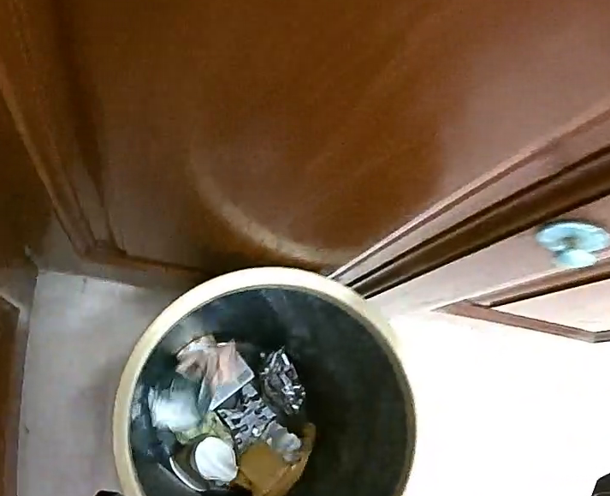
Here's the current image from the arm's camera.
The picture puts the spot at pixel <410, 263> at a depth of 0.367 meters.
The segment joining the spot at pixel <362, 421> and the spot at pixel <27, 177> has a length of 0.352 meters.
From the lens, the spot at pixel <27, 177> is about 0.302 meters away.
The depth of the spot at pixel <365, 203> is 0.292 meters.
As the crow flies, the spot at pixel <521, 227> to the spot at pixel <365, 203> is 0.086 meters.
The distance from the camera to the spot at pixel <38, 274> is 0.527 meters.
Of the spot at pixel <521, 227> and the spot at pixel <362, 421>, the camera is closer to the spot at pixel <521, 227>.
